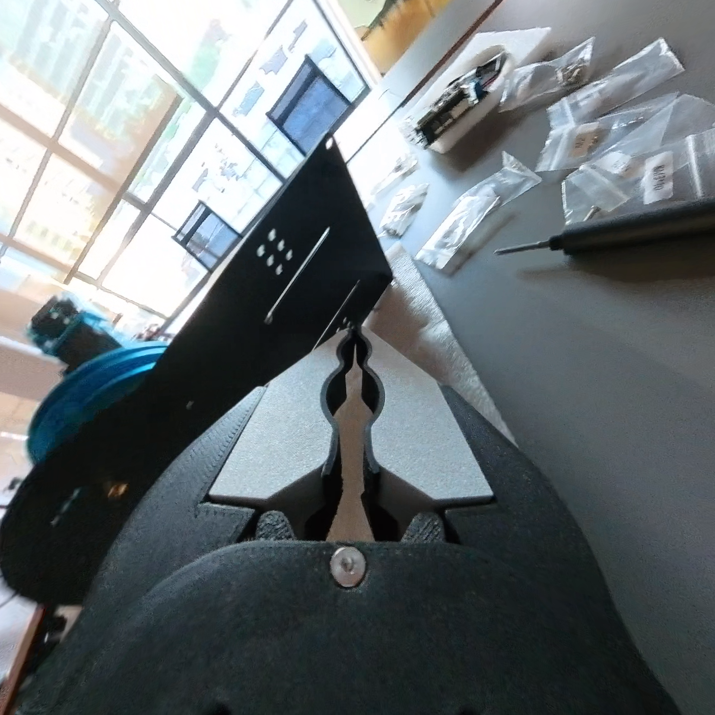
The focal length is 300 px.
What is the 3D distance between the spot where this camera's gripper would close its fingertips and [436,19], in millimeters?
623

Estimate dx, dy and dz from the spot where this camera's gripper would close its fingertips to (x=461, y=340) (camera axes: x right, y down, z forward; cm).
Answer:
(6.8, 0.4, 4.2)

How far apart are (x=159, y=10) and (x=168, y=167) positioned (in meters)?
1.076

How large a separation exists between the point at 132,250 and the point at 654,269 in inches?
171.73

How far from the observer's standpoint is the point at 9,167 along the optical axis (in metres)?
2.657

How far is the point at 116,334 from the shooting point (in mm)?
274

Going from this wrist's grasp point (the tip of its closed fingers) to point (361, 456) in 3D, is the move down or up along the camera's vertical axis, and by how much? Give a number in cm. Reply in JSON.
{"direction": "down", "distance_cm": 8.1}

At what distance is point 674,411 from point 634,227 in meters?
0.089

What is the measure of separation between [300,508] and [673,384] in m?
0.152

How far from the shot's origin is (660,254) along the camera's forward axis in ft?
0.472

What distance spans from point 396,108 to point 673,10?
1.003 ft

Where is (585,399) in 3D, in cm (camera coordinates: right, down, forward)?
(10.6, 1.9, 13.9)

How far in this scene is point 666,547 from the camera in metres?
0.105

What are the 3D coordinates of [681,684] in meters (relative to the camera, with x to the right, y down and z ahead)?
(0.099, 0.100, 0.092)

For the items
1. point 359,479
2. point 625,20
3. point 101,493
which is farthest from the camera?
point 625,20

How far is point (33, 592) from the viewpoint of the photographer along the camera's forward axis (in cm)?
13.6

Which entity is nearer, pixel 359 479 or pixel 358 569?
pixel 358 569

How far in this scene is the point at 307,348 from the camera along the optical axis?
21.3 centimetres

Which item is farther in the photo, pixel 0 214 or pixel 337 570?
pixel 0 214

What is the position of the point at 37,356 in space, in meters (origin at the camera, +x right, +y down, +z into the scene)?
(-4.027, -0.007, 3.774)

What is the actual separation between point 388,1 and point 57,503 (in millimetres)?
3184

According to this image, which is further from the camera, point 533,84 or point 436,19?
point 436,19

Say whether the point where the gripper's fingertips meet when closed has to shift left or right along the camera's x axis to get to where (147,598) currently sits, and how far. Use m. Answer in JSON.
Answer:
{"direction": "left", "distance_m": 0.032}

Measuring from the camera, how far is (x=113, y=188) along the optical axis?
2939 mm

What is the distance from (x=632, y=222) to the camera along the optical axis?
145mm

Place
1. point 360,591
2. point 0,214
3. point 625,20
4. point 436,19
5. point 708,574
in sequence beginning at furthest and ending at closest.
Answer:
point 0,214 → point 436,19 → point 625,20 → point 708,574 → point 360,591

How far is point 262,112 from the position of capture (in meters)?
2.797
